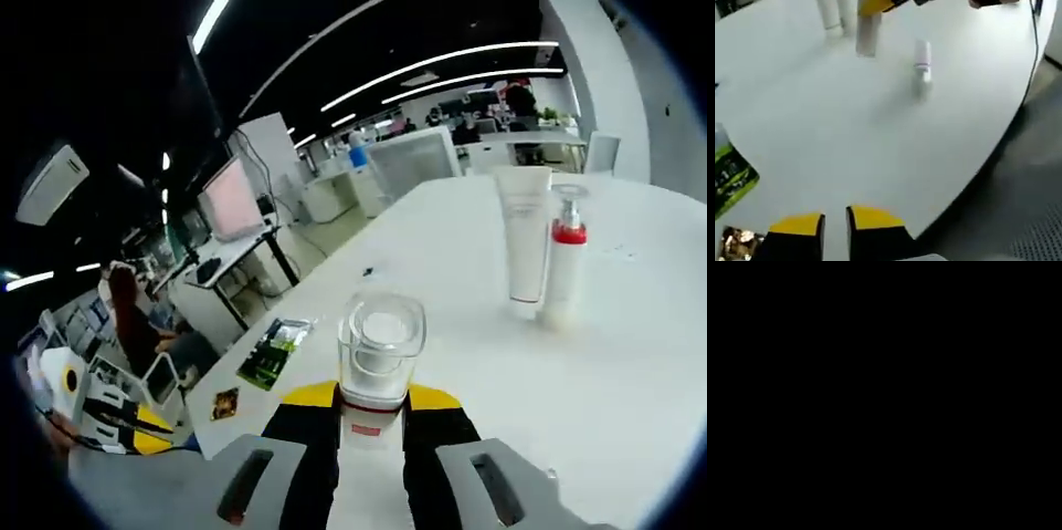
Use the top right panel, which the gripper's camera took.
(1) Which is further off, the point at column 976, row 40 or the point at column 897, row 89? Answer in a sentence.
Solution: The point at column 976, row 40 sits farther back.
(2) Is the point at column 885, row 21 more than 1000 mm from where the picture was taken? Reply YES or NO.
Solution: NO
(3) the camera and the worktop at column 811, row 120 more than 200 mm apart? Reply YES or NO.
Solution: YES
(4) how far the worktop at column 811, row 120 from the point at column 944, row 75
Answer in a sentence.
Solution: It's about 240 mm.
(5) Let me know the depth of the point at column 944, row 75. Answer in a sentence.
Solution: That's 369 mm.
